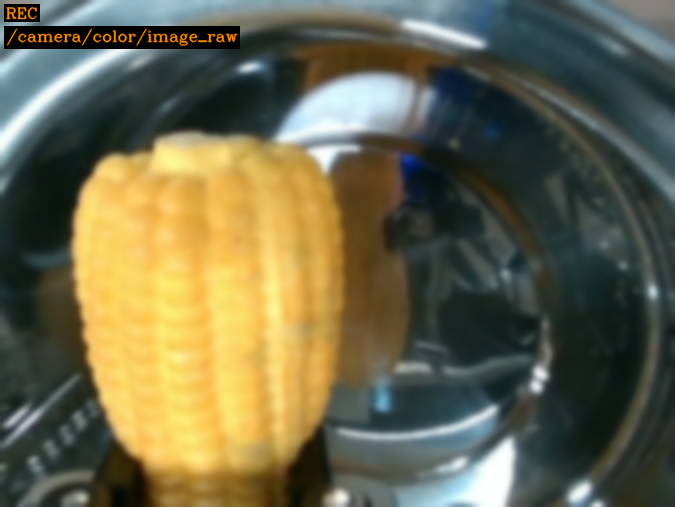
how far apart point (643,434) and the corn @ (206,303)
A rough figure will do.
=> 17 cm
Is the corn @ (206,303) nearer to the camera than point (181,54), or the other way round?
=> The corn @ (206,303)
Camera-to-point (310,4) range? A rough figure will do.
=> 13 cm
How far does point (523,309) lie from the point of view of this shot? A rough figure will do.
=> 25 cm
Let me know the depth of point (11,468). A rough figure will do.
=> 20 cm
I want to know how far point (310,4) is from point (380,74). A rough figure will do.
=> 9 cm
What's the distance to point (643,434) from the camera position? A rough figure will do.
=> 23 cm
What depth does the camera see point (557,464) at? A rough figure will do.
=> 24 cm
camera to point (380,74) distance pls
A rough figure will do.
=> 22 cm
